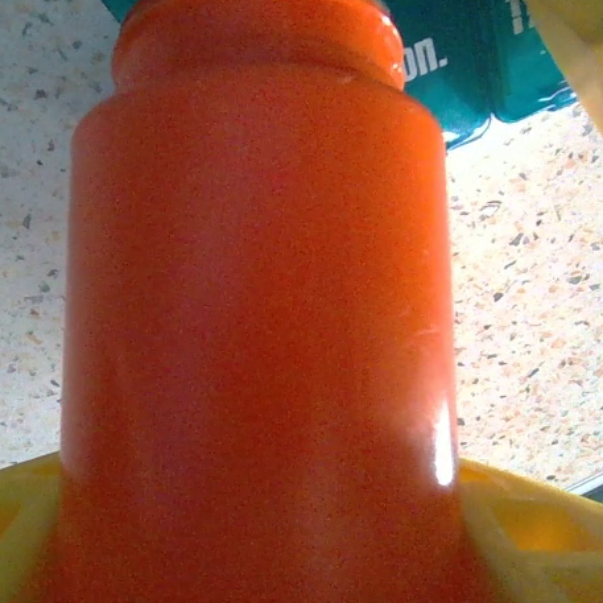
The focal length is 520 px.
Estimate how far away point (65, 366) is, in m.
0.069
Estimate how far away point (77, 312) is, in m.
0.066
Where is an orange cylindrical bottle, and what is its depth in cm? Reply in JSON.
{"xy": [257, 451], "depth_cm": 5.5}
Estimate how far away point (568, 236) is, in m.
0.140
